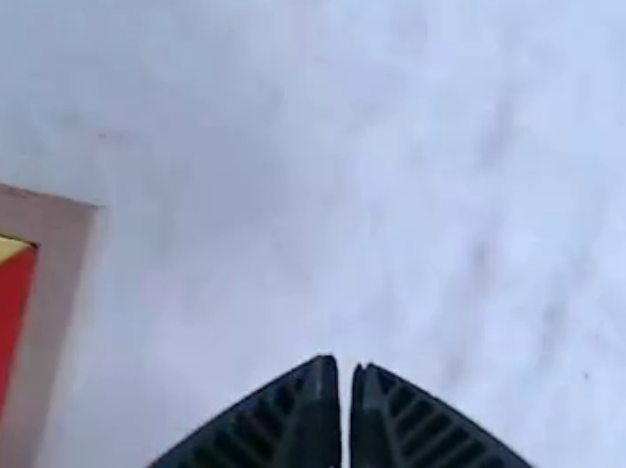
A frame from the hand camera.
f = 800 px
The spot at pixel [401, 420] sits 111 mm from the camera.
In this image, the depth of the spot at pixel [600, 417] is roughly 171 mm.
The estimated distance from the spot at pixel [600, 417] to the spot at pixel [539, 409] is 14 mm.
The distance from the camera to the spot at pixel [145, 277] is 176 mm.
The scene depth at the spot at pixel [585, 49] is 176 mm.
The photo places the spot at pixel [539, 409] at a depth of 172 mm.
